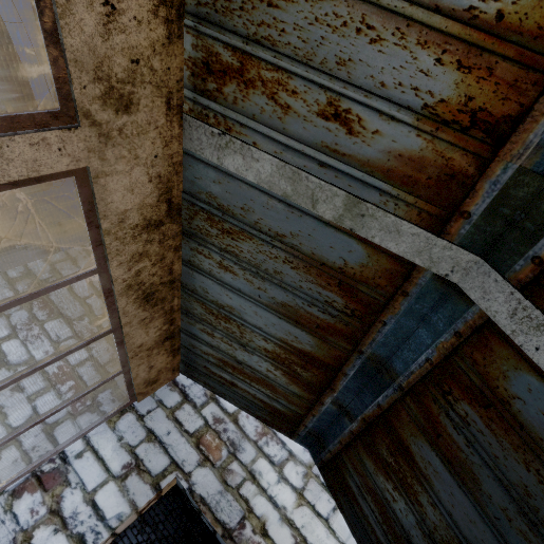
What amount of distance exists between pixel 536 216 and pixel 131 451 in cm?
401

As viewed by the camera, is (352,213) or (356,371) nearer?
(352,213)

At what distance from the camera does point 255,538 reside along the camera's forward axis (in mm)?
3230

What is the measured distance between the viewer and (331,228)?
1.99 metres

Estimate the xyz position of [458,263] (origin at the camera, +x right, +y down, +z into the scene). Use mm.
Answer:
(982, -42, 1710)

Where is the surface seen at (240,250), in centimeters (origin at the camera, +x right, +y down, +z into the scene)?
(-22, -15, 247)

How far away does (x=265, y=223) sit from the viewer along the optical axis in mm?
2208

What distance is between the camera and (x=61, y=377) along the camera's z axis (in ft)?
13.0

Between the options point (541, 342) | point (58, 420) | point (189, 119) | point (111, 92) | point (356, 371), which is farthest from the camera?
point (58, 420)

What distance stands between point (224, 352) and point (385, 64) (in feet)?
9.17

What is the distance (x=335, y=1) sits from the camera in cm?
138

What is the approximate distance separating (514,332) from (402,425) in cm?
121

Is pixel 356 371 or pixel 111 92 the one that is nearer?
pixel 111 92

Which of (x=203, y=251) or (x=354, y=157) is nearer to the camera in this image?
(x=354, y=157)

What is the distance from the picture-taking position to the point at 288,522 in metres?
3.37

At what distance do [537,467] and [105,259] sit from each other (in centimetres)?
277

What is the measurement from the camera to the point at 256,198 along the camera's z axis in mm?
2126

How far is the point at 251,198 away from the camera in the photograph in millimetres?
2142

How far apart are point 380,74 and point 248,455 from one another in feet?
12.4

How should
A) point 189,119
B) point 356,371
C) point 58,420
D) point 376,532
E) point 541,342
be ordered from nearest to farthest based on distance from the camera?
point 541,342, point 189,119, point 356,371, point 376,532, point 58,420

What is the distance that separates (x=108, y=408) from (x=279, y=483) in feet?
6.80

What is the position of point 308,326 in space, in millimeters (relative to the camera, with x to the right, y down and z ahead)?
(295, 432, 2599)

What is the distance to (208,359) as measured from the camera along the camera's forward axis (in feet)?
12.1
